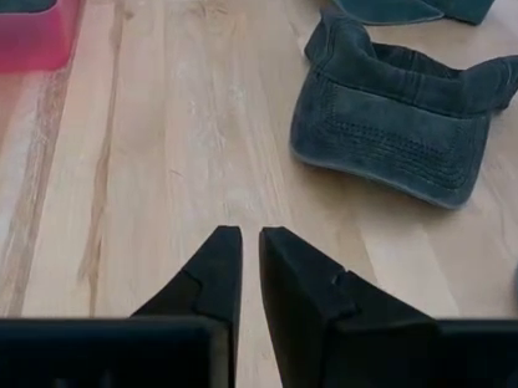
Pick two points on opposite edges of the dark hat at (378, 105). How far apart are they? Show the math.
True size ≈ 14.9 cm
Edges: (303, 88), (487, 132)
Apparent size = √((487 - 303)² + (132 - 88)²) = 189 px
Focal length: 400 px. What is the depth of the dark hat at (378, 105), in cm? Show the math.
Depth = focal length × true size / apparent size = 400 × 14.9 / 189 = 31.5 cm
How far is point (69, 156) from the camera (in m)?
0.334
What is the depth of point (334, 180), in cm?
31.6
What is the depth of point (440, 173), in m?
0.284
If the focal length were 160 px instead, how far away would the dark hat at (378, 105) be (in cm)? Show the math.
Depth = focal length × true size / apparent size = 160 × 14.9 / 189 = 12.6 cm
